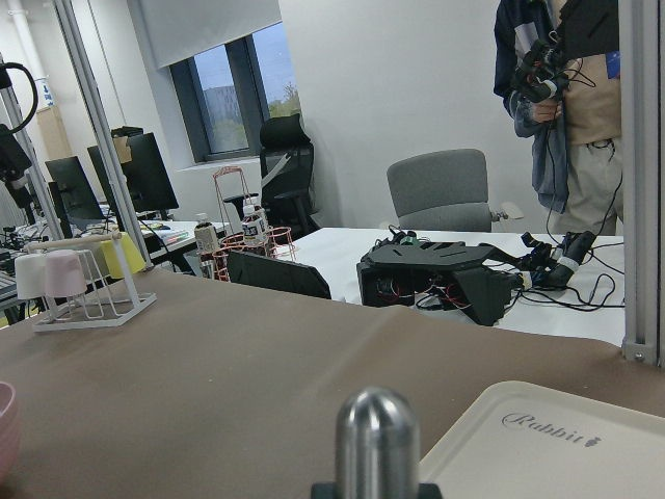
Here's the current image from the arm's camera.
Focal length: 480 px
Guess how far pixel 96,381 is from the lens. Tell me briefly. Roughly 75.2 cm.
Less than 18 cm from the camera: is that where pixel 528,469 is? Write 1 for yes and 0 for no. 0
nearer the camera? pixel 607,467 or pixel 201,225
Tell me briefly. That would be pixel 607,467.
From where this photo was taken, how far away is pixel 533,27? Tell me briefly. Roughly 132.3 cm from the viewpoint.
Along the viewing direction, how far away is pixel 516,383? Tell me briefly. It's about 52.3 cm away.
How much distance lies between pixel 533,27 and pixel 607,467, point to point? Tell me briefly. Approximately 125.4 cm.
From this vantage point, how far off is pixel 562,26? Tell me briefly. Maybe 99.5 cm.
